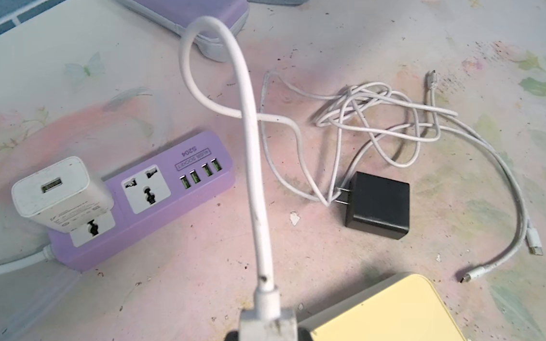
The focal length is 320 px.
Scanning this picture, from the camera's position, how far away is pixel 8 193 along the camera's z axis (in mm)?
296

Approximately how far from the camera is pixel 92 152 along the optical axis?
319 mm

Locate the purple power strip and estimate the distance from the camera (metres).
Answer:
(165, 190), 0.278 metres

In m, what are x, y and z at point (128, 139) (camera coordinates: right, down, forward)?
(-0.149, -0.030, 0.328)

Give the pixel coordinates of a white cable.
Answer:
[249,151]

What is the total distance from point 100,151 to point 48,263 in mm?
102

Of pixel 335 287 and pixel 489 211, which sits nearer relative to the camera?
pixel 335 287

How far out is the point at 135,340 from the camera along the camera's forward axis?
0.259 meters

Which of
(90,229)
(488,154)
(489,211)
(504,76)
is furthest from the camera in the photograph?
(504,76)

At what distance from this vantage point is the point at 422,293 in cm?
25.9

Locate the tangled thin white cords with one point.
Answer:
(385,98)

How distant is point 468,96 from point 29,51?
0.518m

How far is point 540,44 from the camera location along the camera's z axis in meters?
0.440

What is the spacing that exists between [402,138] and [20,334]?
383 mm

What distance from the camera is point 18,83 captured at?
0.343m

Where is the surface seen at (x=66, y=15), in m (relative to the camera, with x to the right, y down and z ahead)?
(-0.257, -0.181, 0.386)

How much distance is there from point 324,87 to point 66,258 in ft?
0.967

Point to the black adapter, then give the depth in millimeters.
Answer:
[376,203], 294 millimeters

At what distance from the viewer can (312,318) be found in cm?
26.7

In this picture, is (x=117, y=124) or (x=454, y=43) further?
(x=454, y=43)

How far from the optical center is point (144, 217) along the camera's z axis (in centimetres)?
26.9
